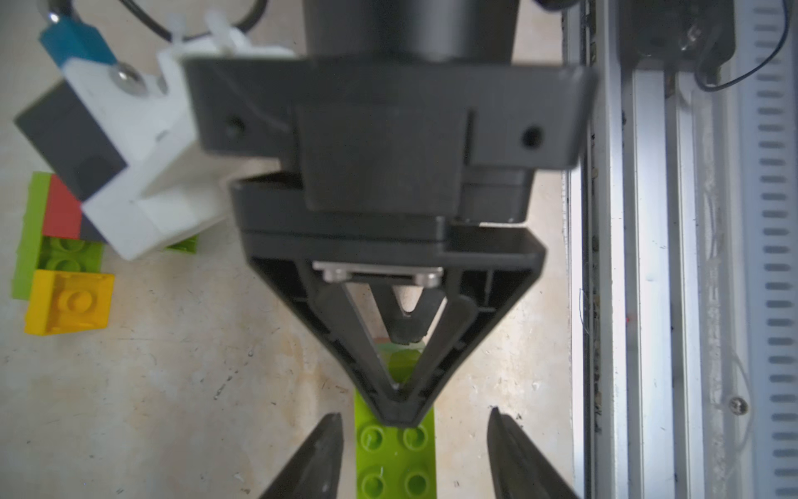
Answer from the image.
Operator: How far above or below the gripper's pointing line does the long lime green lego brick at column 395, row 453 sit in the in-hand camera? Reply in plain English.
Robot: The long lime green lego brick at column 395, row 453 is 2.5cm down.
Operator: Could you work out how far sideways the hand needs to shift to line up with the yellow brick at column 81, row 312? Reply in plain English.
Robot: Approximately 18.2cm to the left.
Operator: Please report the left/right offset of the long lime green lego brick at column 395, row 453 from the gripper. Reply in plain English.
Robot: Should be 0.6cm to the left.
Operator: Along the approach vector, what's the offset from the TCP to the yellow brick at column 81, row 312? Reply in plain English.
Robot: I'd say 6.5cm.
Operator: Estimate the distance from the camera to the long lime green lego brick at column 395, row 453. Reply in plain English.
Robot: It's roughly 11.1cm from the lens.
